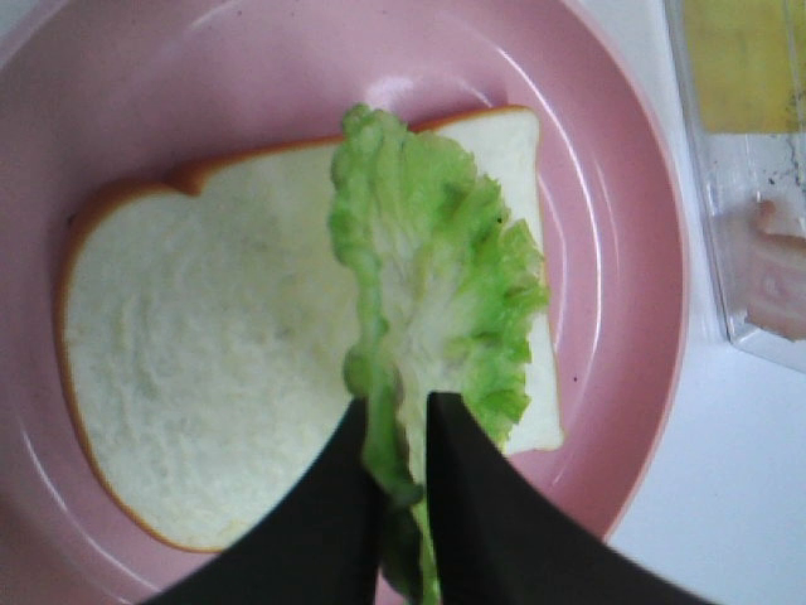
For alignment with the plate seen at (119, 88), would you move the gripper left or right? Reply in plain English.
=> That's left.
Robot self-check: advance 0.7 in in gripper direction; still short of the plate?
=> Yes.
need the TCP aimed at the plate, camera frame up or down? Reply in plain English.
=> I'd say up.
